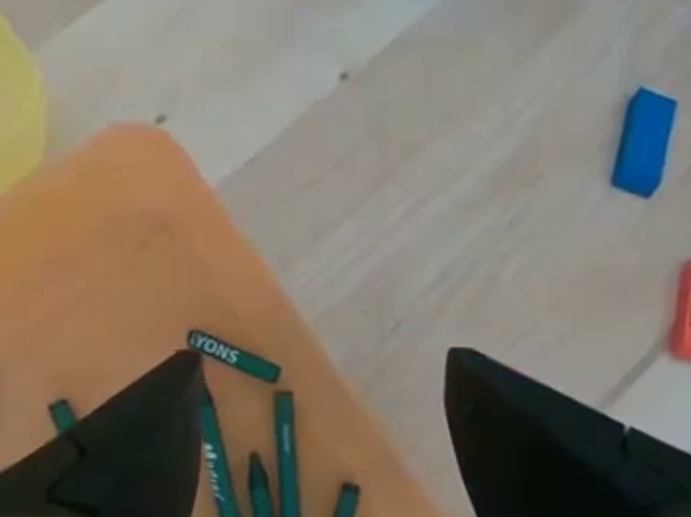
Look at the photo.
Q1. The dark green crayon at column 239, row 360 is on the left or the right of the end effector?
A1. left

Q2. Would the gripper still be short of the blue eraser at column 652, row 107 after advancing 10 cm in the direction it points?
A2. yes

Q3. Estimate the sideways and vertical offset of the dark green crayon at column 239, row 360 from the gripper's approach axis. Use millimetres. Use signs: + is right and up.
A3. -23, -69

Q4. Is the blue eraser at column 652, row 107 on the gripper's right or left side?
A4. right

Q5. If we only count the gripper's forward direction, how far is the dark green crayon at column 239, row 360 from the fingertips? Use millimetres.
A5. 138

